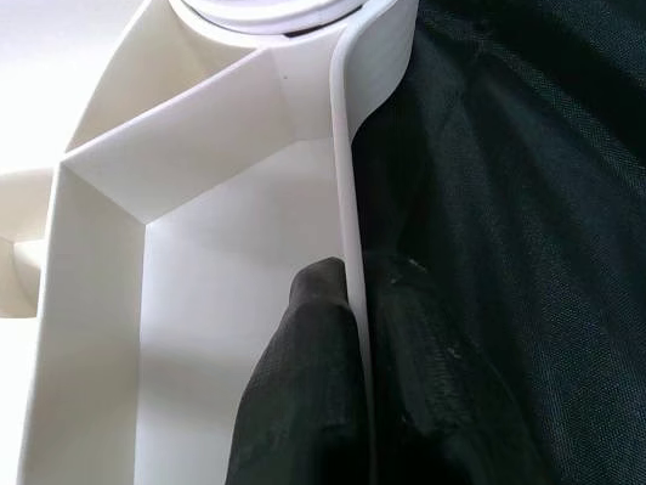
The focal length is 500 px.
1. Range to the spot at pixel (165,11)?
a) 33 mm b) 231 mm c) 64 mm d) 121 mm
d) 121 mm
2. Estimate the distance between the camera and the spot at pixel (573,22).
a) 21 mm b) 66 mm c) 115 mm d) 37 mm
c) 115 mm
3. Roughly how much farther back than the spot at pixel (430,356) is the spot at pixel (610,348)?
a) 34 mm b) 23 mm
a) 34 mm
